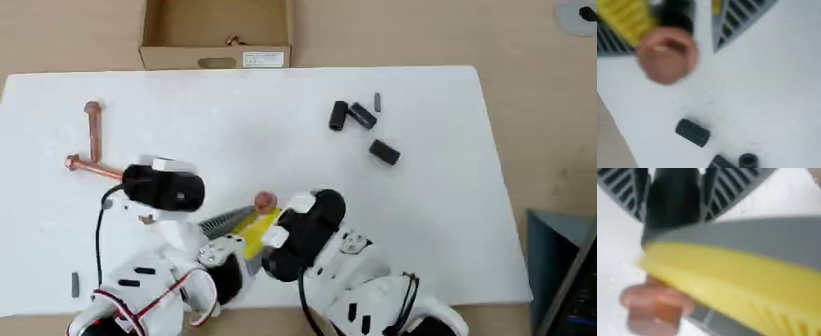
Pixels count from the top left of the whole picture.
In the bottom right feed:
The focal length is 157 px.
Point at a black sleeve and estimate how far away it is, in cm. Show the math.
Position in the image: (672, 192)
Opposite edges: (647, 206), (699, 207)
Apparent size = √((699 - 647)² + (207 - 206)²) = 52 px
True size ≈ 2.8 cm
Distance = focal length · true size / apparent size = 157 · 2.8 / 52 = 8.5 cm
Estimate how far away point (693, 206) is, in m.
0.09
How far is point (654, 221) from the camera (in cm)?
8.0
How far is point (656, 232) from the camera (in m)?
0.08
